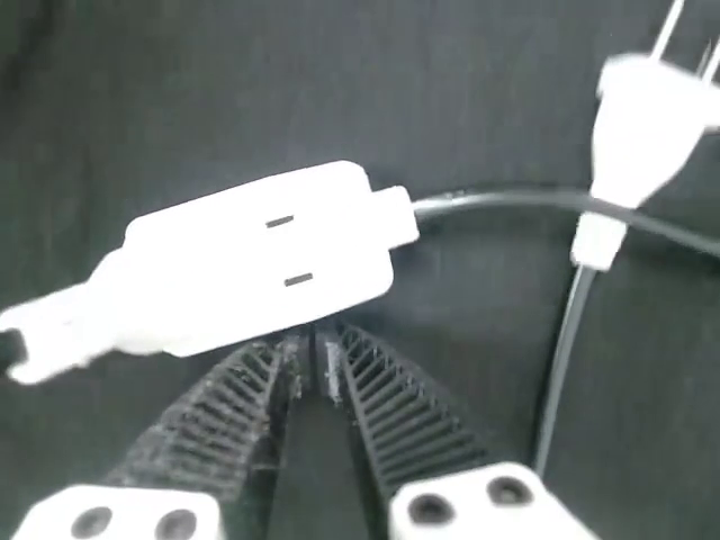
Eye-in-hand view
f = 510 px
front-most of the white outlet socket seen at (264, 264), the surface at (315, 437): The white outlet socket seen at (264, 264).
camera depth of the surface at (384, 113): 11.3 cm.
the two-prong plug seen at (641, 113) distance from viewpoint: 10.6 cm.
